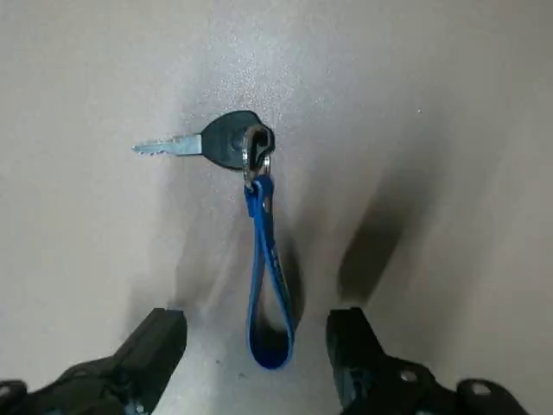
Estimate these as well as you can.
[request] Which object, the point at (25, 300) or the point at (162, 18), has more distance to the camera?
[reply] the point at (25, 300)
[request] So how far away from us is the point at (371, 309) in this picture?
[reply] 171 mm
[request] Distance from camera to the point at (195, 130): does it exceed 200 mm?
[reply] nope
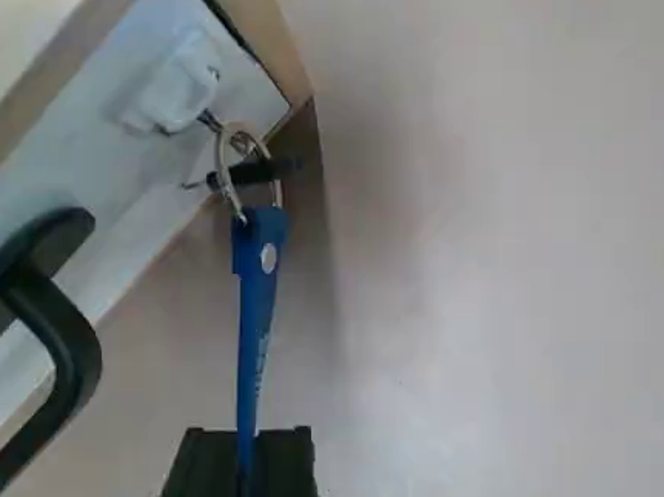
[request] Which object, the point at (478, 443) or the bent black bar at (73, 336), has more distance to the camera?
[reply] the point at (478, 443)
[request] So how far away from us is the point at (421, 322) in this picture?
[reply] 296 mm
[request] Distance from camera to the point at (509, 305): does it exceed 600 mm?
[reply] nope
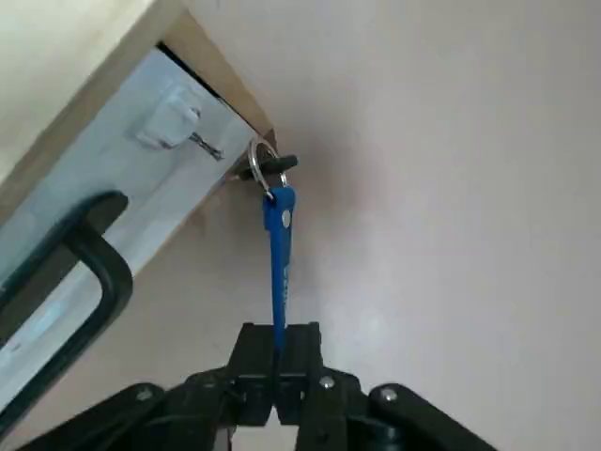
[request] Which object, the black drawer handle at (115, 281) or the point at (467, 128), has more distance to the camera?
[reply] the point at (467, 128)
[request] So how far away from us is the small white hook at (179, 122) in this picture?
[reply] 136 mm
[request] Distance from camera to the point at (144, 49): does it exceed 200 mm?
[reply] nope
